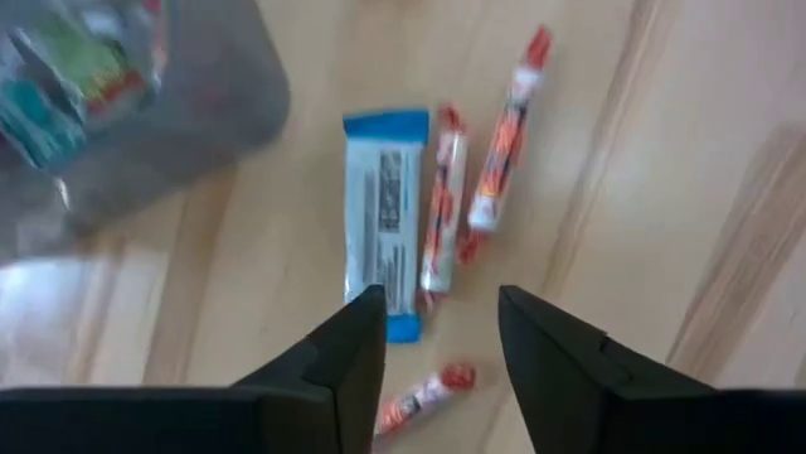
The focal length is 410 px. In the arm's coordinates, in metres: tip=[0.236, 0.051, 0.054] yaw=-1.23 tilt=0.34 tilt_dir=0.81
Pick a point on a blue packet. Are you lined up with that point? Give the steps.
Blue packet: at (383, 240)
Where the gripper would land: (454, 273)
Offset right in the picture ≈ -0.028 m
Offset up in the picture ≈ 0.013 m
Picture right, in the arm's axes = (cos(yaw), sin(yaw)) = (cos(-1.23), sin(-1.23)) = (0.334, -0.942)
Picture up, in the arm's axes = (-sin(yaw), cos(yaw)) = (0.942, 0.334)
Move = offset right × picture right + offset up × picture up = -0.028 × (0.334, -0.942) + 0.013 × (0.942, 0.334) = (0.003, 0.031) m
Target = tip + move = (0.236, 0.051) + (0.003, 0.031) = (0.239, 0.082) m
Distance to move = √(0.003² + 0.031²) = 0.031 m
Lined up (within 0.02 m)? 0.031 ≥ 0.02, so no
